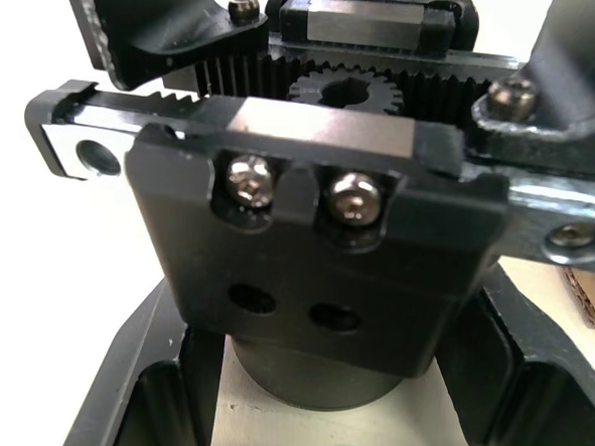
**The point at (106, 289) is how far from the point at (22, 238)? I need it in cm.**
3.5 cm

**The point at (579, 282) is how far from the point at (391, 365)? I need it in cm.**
8.2 cm

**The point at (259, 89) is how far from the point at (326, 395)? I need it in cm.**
5.6 cm

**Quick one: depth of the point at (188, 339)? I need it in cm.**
6.1 cm

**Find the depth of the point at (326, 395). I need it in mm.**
73 mm

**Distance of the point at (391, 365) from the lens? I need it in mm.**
51 mm

